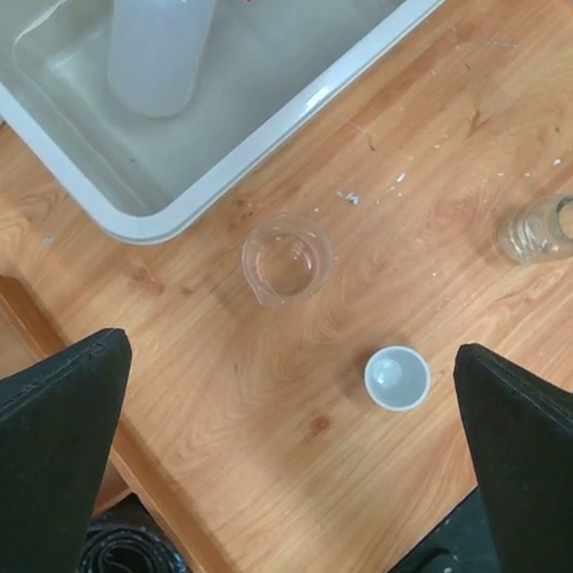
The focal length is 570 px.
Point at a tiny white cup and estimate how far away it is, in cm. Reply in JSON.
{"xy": [395, 372], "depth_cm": 40.9}
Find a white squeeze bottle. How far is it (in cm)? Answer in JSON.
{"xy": [163, 12], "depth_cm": 32.7}
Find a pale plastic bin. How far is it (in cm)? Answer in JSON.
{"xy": [12, 9], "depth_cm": 37.1}
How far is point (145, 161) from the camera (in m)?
0.431
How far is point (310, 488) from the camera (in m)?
0.424
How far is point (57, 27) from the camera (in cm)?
40.7
